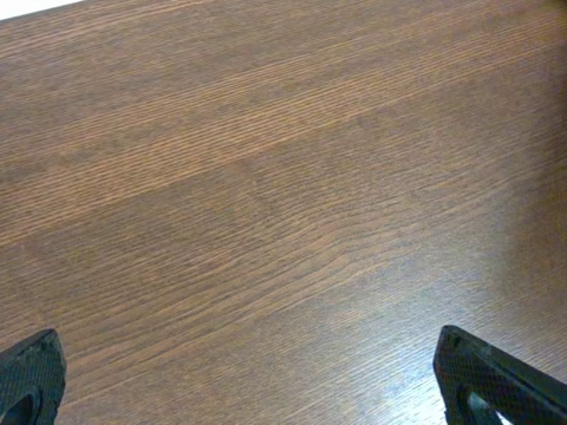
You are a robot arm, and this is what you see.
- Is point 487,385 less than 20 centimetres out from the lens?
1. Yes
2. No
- 1. Yes
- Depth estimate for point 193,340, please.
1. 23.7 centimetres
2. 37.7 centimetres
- 1. 23.7 centimetres
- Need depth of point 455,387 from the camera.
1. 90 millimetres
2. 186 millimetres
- 1. 90 millimetres
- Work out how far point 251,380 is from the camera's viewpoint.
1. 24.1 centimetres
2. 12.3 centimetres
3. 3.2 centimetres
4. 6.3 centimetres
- 1. 24.1 centimetres
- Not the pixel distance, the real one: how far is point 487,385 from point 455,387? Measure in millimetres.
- 13 millimetres
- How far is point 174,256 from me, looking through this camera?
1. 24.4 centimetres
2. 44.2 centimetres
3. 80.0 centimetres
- 1. 24.4 centimetres
